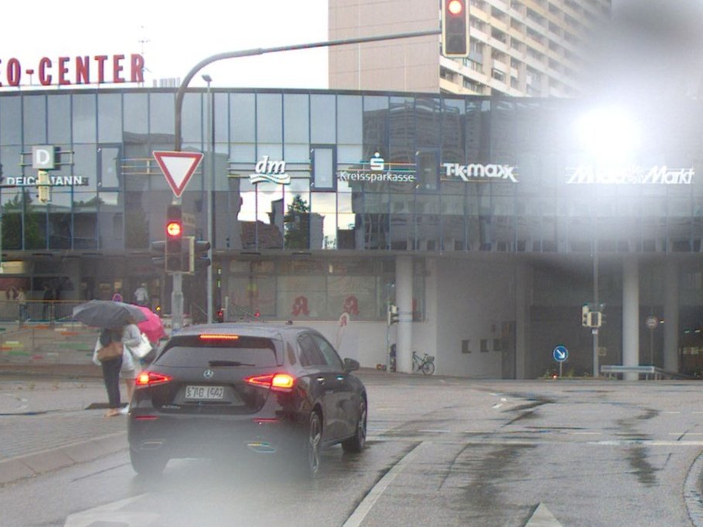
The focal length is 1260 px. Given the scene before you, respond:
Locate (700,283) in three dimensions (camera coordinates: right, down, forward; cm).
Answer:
(1935, 99, 6835)

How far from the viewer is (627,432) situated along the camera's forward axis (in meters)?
16.9

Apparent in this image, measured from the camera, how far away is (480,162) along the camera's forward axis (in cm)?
5826

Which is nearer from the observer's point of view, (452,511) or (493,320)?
(452,511)

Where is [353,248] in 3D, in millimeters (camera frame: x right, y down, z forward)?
(102, -642, 57654)

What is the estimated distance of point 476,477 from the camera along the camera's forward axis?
12.3 meters

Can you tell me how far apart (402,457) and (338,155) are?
44.4 metres

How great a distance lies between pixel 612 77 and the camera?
6559cm

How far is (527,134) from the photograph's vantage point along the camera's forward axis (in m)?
58.8

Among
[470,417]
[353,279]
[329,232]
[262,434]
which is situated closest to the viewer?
[262,434]

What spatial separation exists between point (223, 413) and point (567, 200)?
4855 cm

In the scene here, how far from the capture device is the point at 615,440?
1577cm

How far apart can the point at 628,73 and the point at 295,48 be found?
4699 centimetres

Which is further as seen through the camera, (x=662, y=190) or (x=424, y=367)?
(x=424, y=367)

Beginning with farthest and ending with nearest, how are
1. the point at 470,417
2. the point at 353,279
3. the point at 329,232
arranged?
the point at 353,279
the point at 329,232
the point at 470,417

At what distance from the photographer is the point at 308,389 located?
1180cm

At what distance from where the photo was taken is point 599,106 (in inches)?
2319

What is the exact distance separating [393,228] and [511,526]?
48.6 m

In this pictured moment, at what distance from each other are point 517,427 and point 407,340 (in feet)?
141

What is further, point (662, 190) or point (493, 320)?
point (493, 320)

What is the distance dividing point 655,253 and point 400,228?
1224 cm

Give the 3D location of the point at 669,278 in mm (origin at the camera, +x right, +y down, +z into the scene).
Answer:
(17612, 777, 68404)

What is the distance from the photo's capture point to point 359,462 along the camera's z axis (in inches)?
537
